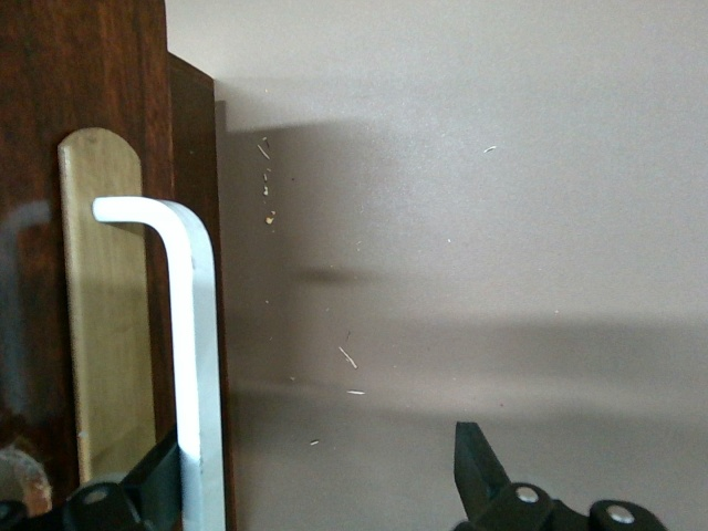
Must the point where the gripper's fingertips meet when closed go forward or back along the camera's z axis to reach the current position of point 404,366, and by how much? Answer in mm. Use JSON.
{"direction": "forward", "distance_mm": 99}

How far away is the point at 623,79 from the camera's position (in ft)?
0.72

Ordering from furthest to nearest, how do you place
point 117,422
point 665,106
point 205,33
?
point 205,33 → point 665,106 → point 117,422

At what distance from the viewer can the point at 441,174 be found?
249 millimetres

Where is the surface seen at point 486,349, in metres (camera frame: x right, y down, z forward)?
(0.075, 0.046, 0.250)

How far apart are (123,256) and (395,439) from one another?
0.20 metres

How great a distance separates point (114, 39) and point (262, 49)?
0.473 feet

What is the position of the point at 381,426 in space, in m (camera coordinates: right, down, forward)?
(0.015, 0.099, 0.270)

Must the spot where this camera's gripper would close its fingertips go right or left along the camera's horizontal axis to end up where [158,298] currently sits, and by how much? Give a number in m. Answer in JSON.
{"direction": "left", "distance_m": 0.062}

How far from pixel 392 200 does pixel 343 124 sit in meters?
0.06

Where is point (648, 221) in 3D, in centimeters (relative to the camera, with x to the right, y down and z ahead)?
(15.2, -2.5, 22.2)

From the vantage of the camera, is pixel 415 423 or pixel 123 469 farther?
pixel 415 423

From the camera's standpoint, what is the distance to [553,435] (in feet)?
0.80

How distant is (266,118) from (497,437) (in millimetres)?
243

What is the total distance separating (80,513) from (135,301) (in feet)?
0.22

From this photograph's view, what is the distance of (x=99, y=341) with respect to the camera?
5.24 inches

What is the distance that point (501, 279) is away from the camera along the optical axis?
244 mm

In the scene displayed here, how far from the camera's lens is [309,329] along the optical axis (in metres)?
0.28

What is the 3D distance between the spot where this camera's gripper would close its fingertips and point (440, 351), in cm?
11.1

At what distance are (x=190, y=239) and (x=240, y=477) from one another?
0.24m

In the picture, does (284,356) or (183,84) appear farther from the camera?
(284,356)

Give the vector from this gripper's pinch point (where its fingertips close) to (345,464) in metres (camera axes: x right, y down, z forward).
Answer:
(0.003, 0.064, 0.115)

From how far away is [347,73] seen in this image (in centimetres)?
25.9

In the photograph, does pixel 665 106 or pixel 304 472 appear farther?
pixel 304 472

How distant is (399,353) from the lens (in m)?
0.26

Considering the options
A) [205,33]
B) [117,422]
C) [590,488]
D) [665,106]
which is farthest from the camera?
[205,33]

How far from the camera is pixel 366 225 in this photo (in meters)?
0.26
